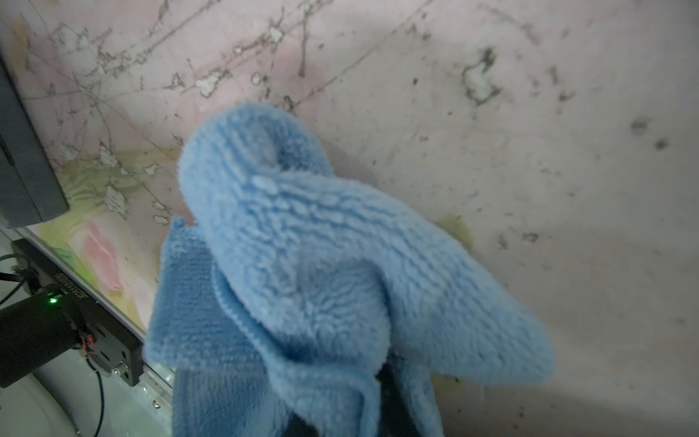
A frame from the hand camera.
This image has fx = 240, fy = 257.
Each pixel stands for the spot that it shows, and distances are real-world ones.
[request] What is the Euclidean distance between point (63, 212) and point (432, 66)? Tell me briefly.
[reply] Around 29.3 cm.
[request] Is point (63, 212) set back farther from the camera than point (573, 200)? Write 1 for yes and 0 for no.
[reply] 1
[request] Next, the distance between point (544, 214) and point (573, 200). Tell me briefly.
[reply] Roughly 0.8 cm in a straight line.
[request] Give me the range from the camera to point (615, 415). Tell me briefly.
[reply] It's roughly 8.5 cm from the lens.
